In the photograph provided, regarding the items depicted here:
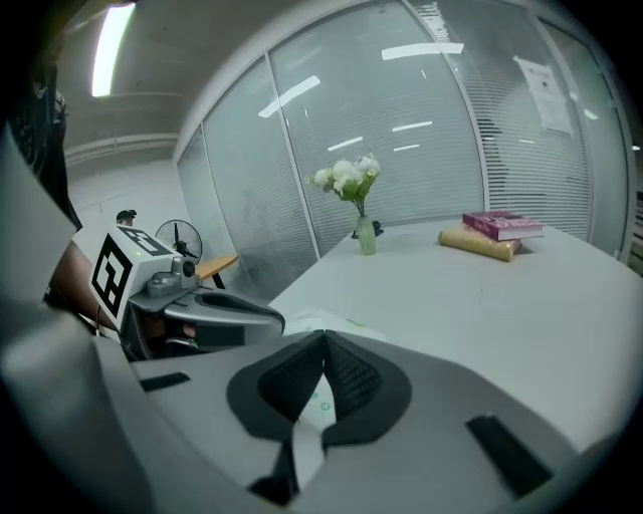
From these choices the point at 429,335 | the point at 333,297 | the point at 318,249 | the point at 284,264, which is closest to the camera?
the point at 429,335

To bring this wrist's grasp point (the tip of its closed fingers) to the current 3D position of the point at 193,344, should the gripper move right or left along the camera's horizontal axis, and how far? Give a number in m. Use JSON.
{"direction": "left", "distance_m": 0.100}

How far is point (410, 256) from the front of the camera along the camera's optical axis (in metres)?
0.41

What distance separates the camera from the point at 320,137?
0.81 m

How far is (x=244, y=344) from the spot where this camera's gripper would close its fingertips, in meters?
0.07

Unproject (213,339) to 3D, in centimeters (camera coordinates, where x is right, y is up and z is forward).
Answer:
(-8.9, -6.6, 9.7)

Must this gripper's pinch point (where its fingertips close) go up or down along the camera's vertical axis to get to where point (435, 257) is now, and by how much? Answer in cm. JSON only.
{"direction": "up", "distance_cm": 5.3}

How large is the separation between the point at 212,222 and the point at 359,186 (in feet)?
6.66

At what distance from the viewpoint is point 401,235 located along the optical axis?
0.62 meters

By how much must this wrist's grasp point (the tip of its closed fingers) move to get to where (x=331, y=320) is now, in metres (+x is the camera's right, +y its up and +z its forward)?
(0.015, -0.027, 0.077)

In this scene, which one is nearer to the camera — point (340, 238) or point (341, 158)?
point (341, 158)

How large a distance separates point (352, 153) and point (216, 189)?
5.028 feet

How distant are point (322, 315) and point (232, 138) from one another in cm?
172.8

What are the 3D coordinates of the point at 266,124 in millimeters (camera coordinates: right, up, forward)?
(-448, 1030, 911)

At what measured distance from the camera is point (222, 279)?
2102 mm

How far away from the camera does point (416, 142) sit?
24.35 inches

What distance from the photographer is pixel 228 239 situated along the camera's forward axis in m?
1.63

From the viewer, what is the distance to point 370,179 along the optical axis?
36.2cm

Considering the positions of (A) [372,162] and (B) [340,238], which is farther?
(B) [340,238]

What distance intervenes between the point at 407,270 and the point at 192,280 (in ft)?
1.33

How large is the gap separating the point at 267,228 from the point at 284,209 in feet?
0.91

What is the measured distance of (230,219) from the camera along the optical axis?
1491 mm

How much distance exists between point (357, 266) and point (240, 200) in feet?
4.58

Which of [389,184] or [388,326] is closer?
[388,326]

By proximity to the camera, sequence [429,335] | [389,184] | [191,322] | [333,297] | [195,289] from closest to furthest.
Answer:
[191,322]
[195,289]
[429,335]
[333,297]
[389,184]

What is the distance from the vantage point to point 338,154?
0.82m

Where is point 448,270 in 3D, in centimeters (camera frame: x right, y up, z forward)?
(27.8, -2.9, 28.5)
